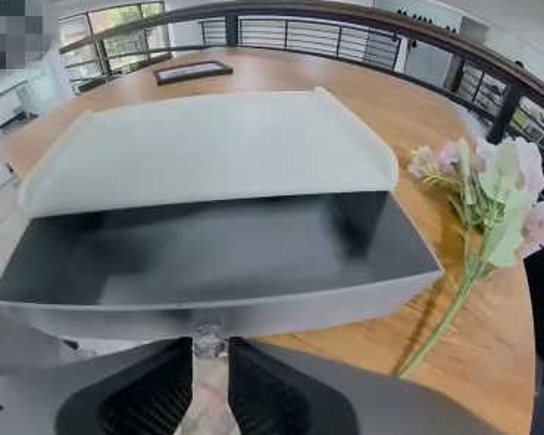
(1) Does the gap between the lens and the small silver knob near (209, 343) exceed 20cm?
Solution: no
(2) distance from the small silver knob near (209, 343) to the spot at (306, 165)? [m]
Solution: Close to 0.114m.
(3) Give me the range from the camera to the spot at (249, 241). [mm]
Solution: Looks like 164mm.
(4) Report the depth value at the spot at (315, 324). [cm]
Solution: 12.6cm from the camera.
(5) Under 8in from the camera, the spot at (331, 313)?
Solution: yes
